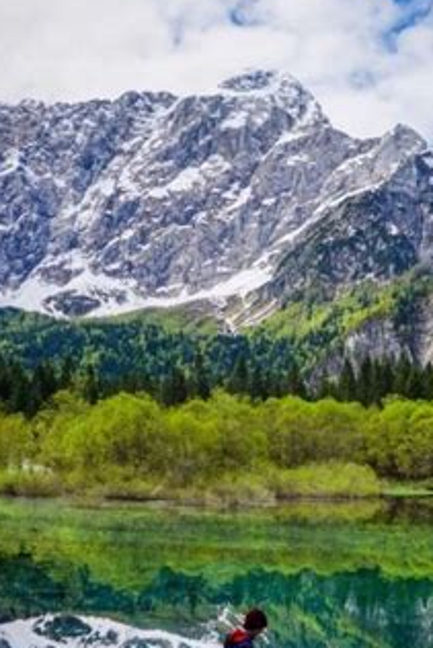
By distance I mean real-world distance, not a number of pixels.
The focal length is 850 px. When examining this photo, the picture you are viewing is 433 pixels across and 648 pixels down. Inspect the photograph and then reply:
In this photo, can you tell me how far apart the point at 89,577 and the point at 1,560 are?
276 inches

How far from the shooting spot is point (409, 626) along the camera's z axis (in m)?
33.4

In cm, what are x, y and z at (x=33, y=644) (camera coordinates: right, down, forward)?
(-642, 1142, 2900)

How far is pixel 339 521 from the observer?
72.5m

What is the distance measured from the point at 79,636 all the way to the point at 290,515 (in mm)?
49538

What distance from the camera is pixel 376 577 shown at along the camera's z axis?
44.7 meters

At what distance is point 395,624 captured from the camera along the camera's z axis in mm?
33750

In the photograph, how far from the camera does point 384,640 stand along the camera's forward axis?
101ft

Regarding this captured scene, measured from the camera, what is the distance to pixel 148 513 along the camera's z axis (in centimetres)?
7770

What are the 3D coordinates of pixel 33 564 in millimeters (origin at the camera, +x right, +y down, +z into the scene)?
(-10171, 13694, 46638)

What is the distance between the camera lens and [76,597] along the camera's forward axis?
123 ft

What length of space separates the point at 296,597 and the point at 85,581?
35.7 ft

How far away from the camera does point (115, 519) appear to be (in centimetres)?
7222

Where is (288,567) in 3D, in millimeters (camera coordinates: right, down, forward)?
(4161, 14343, 47624)

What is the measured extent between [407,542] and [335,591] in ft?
66.1

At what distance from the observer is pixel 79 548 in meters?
54.3
